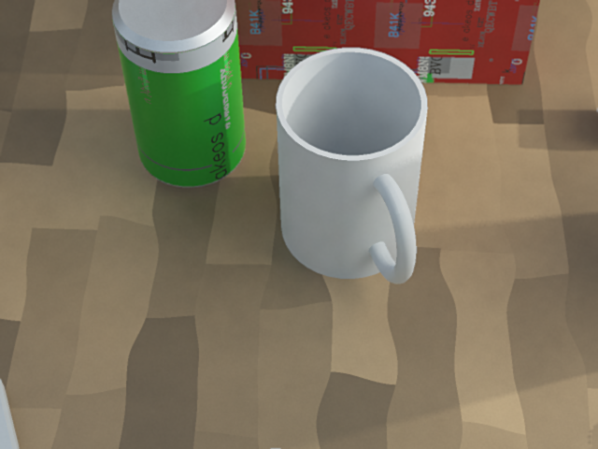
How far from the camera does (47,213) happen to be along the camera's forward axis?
2.250 ft

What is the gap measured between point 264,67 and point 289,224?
0.450 feet

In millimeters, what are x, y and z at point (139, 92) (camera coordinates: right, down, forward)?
(-88, -73, 634)

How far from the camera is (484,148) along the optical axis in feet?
2.334

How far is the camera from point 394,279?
608 millimetres

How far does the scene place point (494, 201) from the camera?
0.687 meters

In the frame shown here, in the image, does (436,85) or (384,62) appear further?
(436,85)

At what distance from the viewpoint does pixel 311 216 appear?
24.34 inches

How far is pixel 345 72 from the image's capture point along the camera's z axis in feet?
2.057

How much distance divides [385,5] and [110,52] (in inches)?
7.56

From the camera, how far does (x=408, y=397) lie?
61.1 centimetres

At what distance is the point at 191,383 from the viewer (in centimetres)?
61.7

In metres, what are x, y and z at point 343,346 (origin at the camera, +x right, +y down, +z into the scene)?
(0.024, 0.067, 0.629)

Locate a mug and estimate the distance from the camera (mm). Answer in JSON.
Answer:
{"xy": [350, 189], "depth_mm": 589}

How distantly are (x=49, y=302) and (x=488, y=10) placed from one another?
1.015 feet

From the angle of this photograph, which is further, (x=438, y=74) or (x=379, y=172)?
(x=438, y=74)

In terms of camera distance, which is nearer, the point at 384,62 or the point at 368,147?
the point at 384,62

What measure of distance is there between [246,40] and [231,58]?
0.094m
